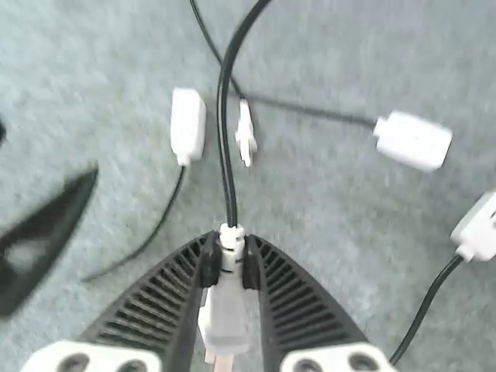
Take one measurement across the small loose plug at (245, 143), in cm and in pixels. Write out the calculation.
True size ≈ 5.1 cm
Edge pixels: (239, 109), (250, 165)
Size in the image = √((250 − 239)² + (165 − 109)²) = 57 px
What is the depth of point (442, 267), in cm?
27.3
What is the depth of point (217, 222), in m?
0.289
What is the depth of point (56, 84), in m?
0.322
